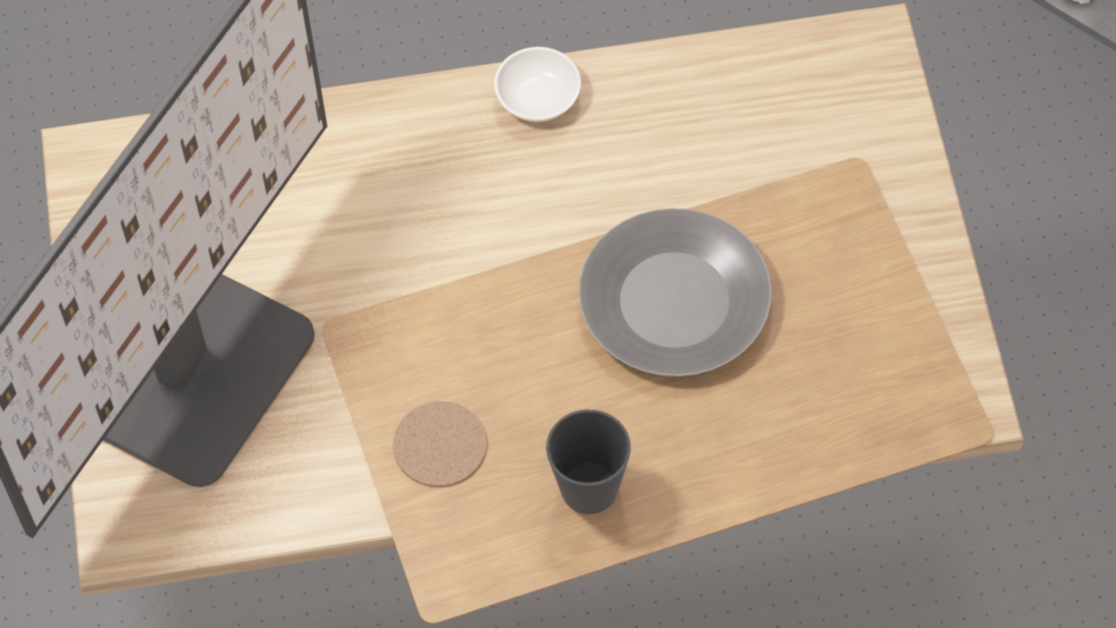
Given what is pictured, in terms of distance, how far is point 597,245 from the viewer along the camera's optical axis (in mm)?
2922

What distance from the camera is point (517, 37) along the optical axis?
4.02 m

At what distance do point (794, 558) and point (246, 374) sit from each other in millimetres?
1006

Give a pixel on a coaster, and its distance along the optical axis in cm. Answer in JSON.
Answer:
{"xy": [439, 444], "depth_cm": 283.6}

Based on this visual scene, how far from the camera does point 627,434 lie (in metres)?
2.74

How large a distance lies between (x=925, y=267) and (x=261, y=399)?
0.70 m

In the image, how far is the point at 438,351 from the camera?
2.89m

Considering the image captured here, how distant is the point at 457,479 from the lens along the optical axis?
9.240 feet

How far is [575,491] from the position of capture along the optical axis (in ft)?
8.98

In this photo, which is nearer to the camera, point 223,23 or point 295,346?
point 223,23

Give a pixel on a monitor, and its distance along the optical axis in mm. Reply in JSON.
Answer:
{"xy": [155, 282], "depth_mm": 2672}

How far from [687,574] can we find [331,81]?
2.986 feet

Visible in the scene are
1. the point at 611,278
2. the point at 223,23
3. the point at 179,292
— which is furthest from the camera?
the point at 611,278

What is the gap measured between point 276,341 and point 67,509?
889mm

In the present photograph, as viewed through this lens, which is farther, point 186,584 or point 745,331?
point 186,584

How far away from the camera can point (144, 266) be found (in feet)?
8.63

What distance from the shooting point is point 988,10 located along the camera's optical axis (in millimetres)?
4030

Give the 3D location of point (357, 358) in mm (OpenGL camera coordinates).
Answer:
(-206, -46, -2890)

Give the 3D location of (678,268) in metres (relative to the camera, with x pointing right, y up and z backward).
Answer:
(0.126, 0.048, -2.929)
